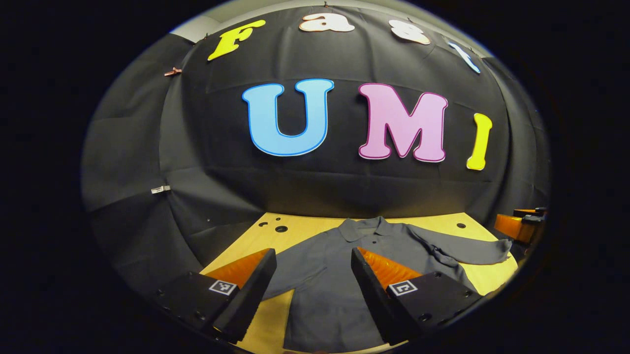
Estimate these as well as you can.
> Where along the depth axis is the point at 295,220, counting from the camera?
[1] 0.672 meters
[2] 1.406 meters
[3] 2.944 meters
[1]
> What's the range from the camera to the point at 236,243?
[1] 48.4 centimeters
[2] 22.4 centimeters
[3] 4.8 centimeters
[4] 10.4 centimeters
[1]
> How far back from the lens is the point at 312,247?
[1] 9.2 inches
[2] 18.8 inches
[2]
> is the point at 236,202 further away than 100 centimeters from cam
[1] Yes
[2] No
[2]
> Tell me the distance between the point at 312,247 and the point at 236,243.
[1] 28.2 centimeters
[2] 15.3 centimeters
[1]
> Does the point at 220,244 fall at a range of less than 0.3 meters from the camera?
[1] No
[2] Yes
[1]
